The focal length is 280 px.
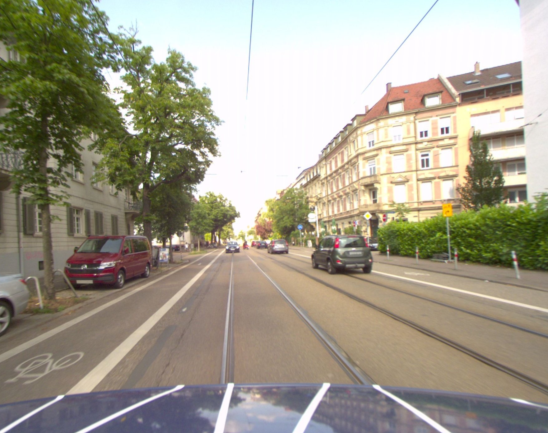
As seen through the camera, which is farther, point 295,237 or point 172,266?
point 295,237

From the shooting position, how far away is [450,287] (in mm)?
9519

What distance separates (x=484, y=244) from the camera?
13719mm

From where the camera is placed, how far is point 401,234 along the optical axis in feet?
64.8

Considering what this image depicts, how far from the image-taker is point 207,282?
1079 centimetres

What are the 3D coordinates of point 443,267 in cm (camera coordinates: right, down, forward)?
(784, 248, 1465)

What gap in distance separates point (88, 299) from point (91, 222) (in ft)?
36.0

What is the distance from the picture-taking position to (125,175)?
13.6m

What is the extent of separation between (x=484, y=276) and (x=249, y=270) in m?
9.65

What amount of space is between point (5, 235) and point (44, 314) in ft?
23.1

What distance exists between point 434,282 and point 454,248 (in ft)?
18.4

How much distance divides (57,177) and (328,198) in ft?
157

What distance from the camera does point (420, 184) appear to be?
36.2 metres

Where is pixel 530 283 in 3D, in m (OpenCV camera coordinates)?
(7.87, 2.18, 10.08)

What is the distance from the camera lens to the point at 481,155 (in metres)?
30.3

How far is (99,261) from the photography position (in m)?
8.78

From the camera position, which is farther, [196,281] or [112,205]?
[112,205]

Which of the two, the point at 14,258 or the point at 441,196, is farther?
the point at 441,196

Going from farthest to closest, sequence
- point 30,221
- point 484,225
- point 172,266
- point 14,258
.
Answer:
1. point 172,266
2. point 484,225
3. point 30,221
4. point 14,258

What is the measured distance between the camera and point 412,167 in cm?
3641

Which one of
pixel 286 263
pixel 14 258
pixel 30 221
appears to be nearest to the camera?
pixel 14 258

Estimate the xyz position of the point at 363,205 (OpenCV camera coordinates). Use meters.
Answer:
(11.02, -1.26, 38.79)

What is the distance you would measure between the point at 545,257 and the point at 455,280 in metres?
2.71
